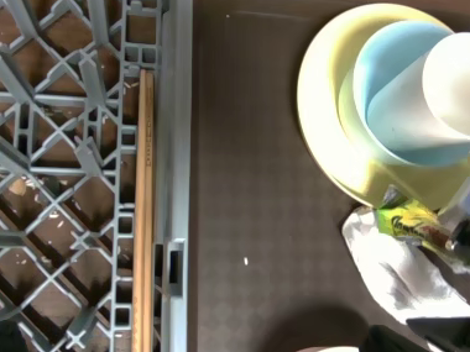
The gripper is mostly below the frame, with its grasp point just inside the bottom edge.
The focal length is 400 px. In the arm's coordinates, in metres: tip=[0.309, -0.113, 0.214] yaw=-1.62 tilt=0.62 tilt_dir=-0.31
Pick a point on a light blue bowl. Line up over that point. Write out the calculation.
Light blue bowl: pixel (401, 42)
Spot straight below the gripper: (143, 285)
Error right in the image: about 0.198 m
Error up in the image: about 0.191 m
Image right, in the arm's axes = (cos(yaw), sin(yaw)) = (cos(-1.62), sin(-1.62)) = (-0.049, -0.999)
Image up, in the arm's axes = (-sin(yaw), cos(yaw)) = (0.999, -0.049)
Move = error right * image right + error up * image up = 0.198 * (-0.049, -0.999) + 0.191 * (0.999, -0.049) = (0.181, -0.207) m
Goal = tip + move = (0.309, -0.113) + (0.181, -0.207) = (0.490, -0.320) m
Distance to move = sqrt(0.181^2 + (-0.207)^2) = 0.275 m
Lined up to begin with (within 0.02 m)? 0.275 >= 0.02, so no
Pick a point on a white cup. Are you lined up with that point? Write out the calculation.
White cup: pixel (447, 104)
Spot straight below the gripper: (143, 285)
Error right in the image: about 0.194 m
Error up in the image: about 0.123 m
Image right, in the arm's axes = (cos(yaw), sin(yaw)) = (cos(-1.62), sin(-1.62)) = (-0.049, -0.999)
Image up, in the arm's axes = (-sin(yaw), cos(yaw)) = (0.999, -0.049)
Move = error right * image right + error up * image up = 0.194 * (-0.049, -0.999) + 0.123 * (0.999, -0.049) = (0.113, -0.200) m
Goal = tip + move = (0.309, -0.113) + (0.113, -0.200) = (0.422, -0.313) m
Distance to move = sqrt(0.113^2 + (-0.200)^2) = 0.230 m
Lined up (within 0.02 m)? 0.230 >= 0.02, so no
